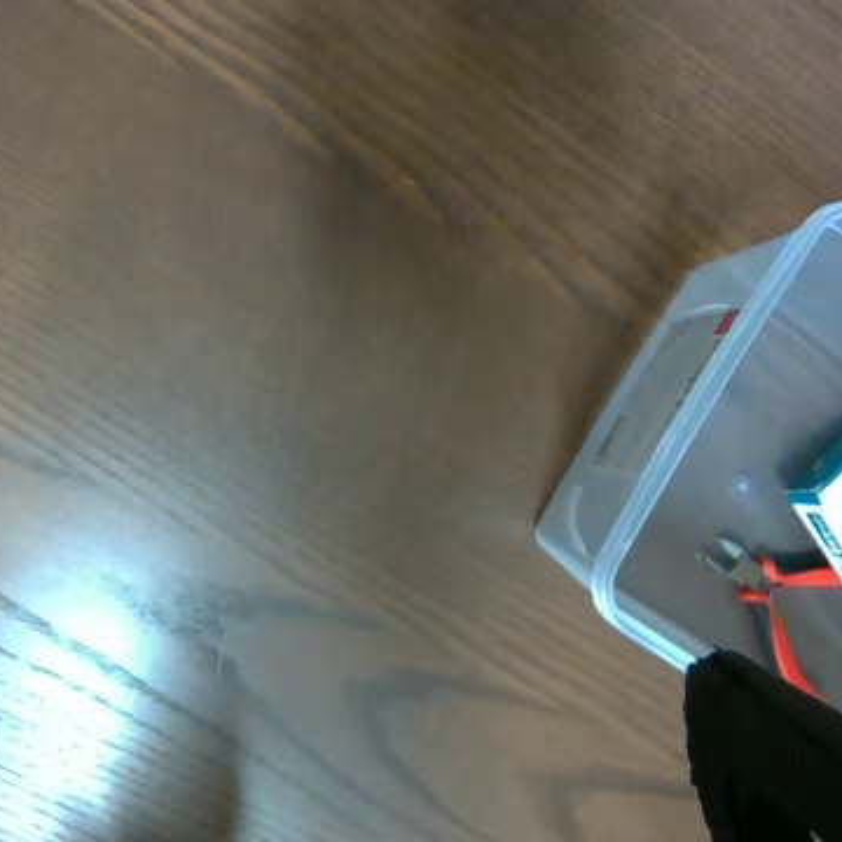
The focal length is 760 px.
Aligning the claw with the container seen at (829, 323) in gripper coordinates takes 23.7 cm right and 5.2 cm down.
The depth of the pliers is 38.9 cm.
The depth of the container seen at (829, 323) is 38.3 cm.
